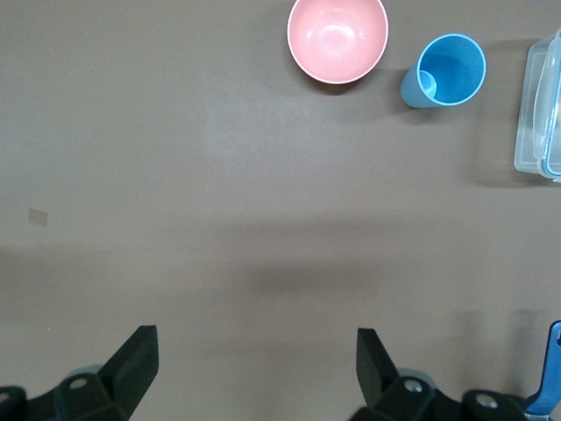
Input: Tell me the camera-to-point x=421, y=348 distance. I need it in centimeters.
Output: I'd say 56.9 cm.
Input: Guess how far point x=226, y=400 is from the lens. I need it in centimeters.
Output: 58.8 cm, roughly.
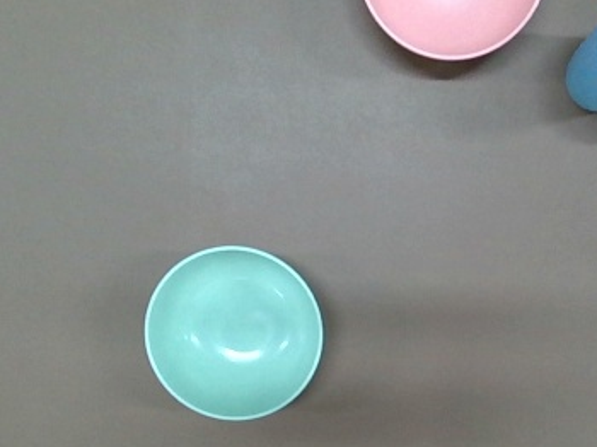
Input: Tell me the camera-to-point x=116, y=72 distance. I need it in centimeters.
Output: I'd say 54.9 cm.
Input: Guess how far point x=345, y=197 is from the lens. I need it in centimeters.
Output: 54.3 cm, roughly.
